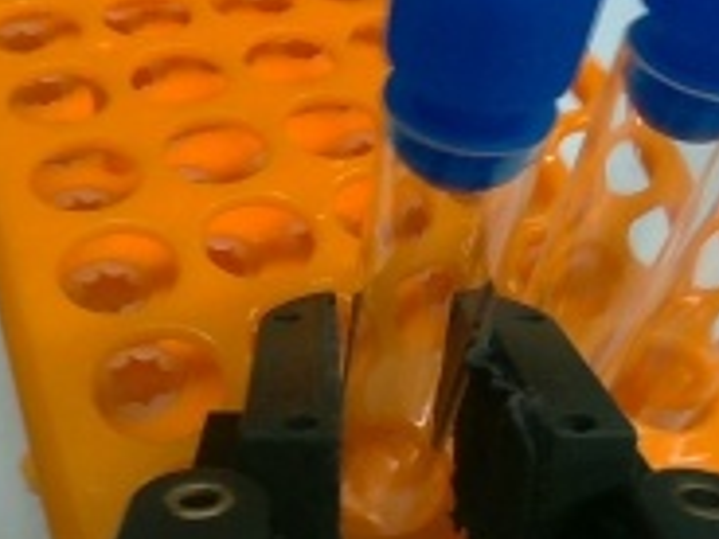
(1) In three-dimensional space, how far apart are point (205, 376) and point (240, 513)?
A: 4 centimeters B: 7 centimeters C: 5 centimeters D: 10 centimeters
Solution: C
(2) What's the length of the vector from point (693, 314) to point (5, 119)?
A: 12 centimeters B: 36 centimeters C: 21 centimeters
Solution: A
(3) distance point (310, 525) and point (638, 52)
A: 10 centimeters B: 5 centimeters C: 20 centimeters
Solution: B
